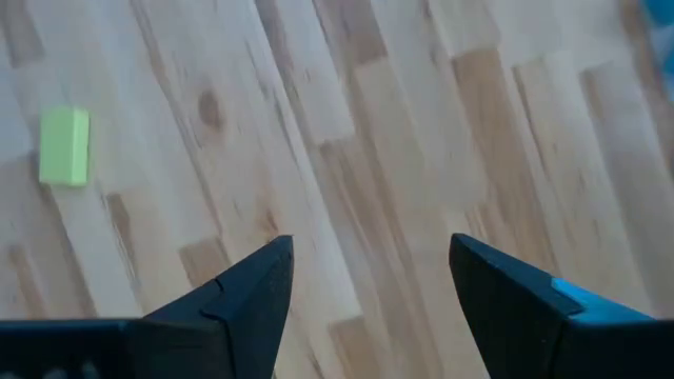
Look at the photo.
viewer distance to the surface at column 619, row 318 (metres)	0.058
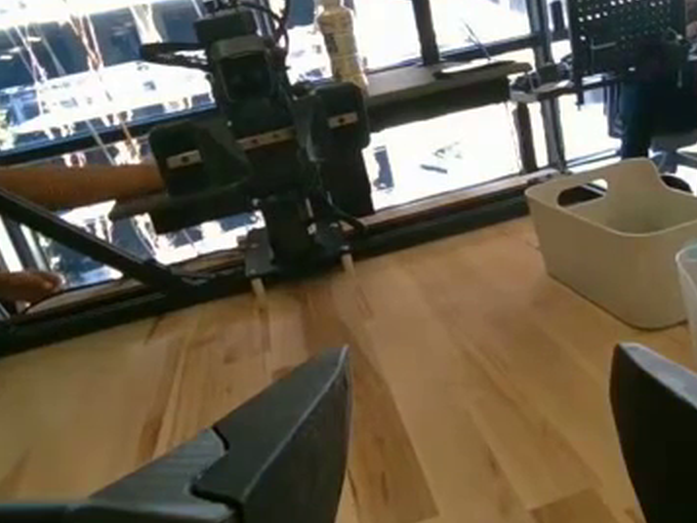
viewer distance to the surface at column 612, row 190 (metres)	0.641
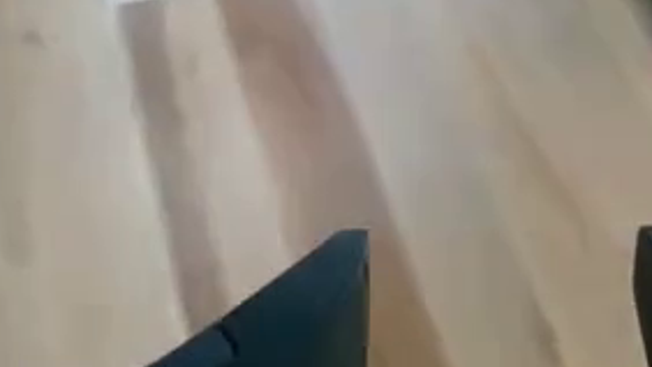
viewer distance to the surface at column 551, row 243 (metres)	0.308
